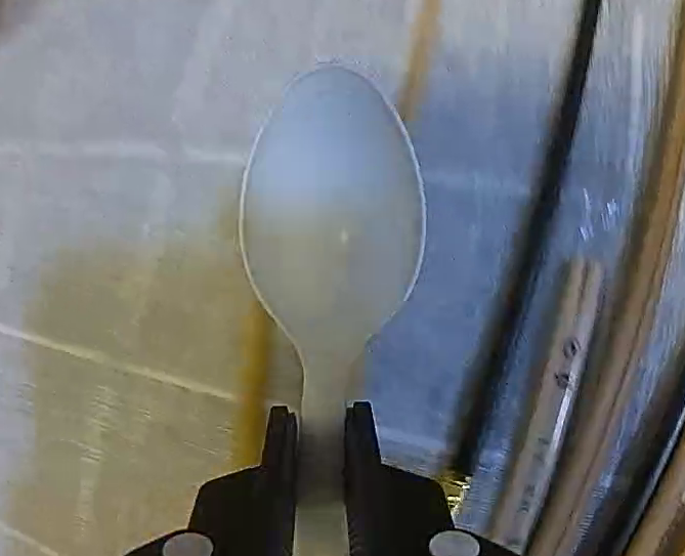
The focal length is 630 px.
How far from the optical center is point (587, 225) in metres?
0.162

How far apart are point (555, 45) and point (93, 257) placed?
0.167m

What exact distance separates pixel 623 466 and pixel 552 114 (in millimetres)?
99

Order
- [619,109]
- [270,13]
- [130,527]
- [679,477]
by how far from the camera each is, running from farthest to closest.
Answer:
[270,13] → [130,527] → [619,109] → [679,477]

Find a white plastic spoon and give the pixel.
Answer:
(333, 222)

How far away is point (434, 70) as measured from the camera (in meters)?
0.183

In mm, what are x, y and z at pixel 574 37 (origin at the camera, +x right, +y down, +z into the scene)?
(71, -72, 172)

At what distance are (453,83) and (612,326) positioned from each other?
84 mm

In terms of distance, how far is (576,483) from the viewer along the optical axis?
14.9 cm

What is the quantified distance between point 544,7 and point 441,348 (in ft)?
0.358

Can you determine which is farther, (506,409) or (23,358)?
(23,358)

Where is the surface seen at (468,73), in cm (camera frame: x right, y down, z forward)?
(3.8, -6.1, 18.0)

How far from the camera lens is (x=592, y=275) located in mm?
159

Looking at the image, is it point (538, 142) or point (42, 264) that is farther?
point (42, 264)

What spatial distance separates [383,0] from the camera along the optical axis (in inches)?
7.62

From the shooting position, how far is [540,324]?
0.161 metres

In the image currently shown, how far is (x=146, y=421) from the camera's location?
0.624 feet

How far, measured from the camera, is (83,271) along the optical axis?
0.209 meters
